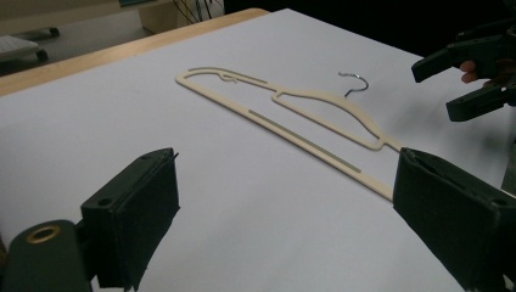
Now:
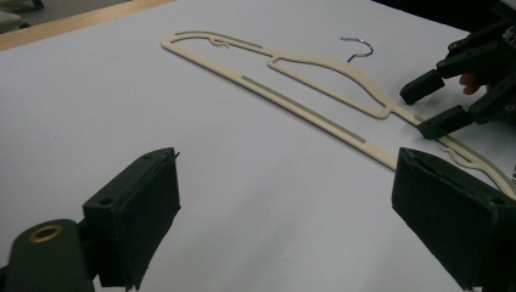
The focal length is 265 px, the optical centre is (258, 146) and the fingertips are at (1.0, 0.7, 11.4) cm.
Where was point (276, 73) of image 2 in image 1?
[279, 107]
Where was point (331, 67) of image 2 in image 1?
[329, 101]
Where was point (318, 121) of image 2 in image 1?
[316, 151]
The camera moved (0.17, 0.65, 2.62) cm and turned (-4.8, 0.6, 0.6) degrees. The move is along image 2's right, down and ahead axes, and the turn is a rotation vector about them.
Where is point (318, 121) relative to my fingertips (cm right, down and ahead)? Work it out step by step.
Same point in image 1: (316, 151)
Lens distortion: small
With the camera's turn undone = (316, 151) rotated by (4.8, -0.6, -0.6) degrees = (313, 128)
Parallax in y = 128 - 121 = 7 px, too small to triangulate
Depth ≈ 26.1 cm
Right of the camera = (x - centre x) × depth / focal length = (318 - 258) × 26.1 / 265 = 5.9 cm
Down from the camera = (y - centre y) × depth / focal length = (121 - 146) × 26.1 / 265 = -2.5 cm
Offset = (right, down, depth) - fingertips = (5.9, -2.5, 26.1) - (1.0, 0.7, 11.4) = (4.9, -3.2, 14.7) cm
Between the fingers? no
